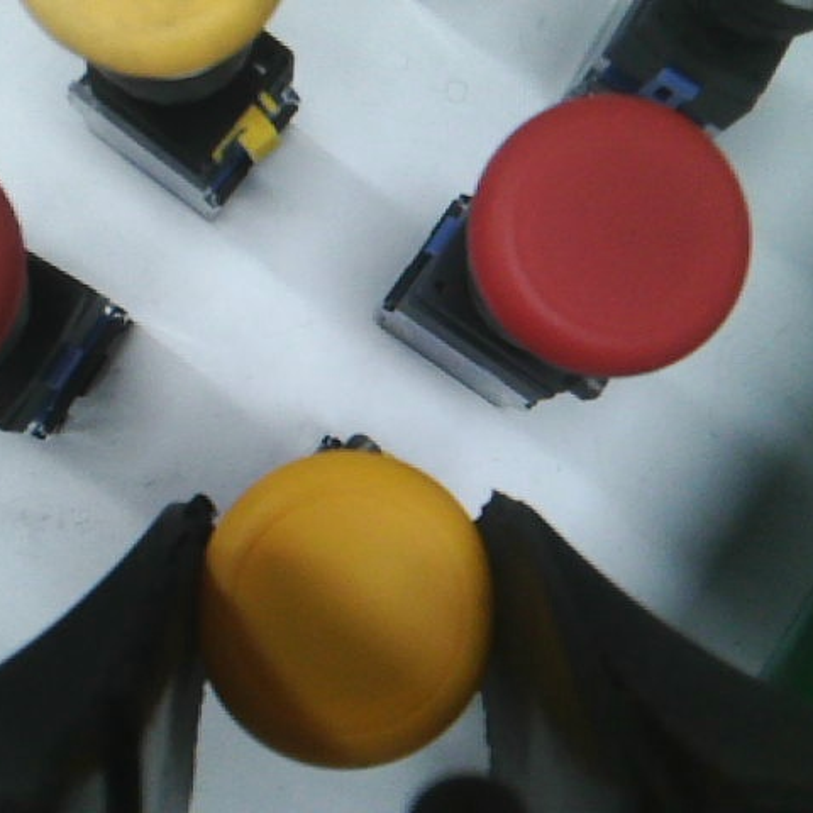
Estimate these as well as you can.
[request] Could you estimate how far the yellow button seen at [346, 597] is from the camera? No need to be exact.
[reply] 4 in
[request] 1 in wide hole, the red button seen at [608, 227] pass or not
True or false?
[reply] false
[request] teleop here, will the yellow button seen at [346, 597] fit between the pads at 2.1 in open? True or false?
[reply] true
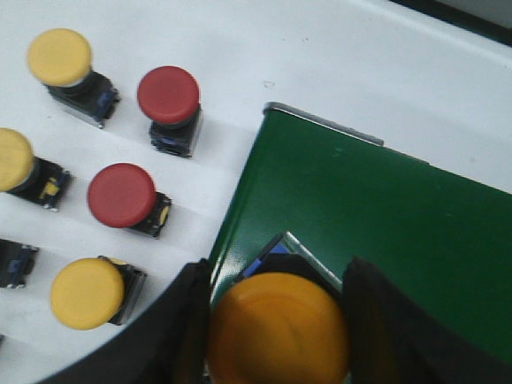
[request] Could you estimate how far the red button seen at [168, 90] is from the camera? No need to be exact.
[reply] 11 in
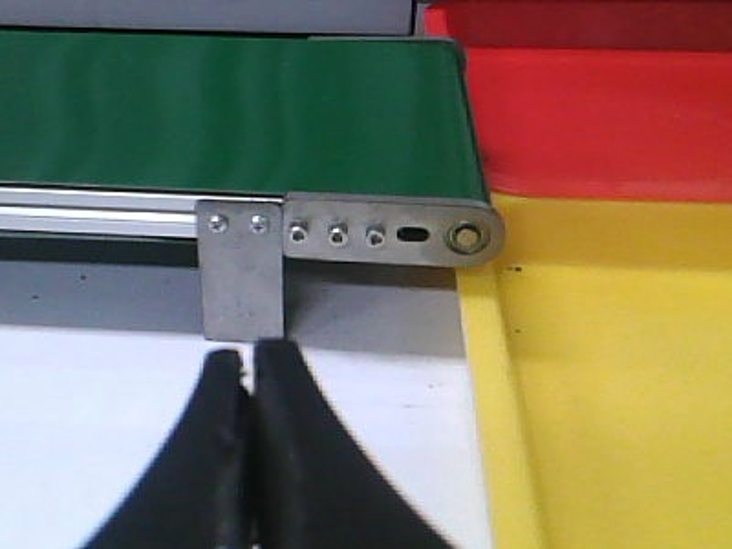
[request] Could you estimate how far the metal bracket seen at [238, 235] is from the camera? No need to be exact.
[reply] 14 in
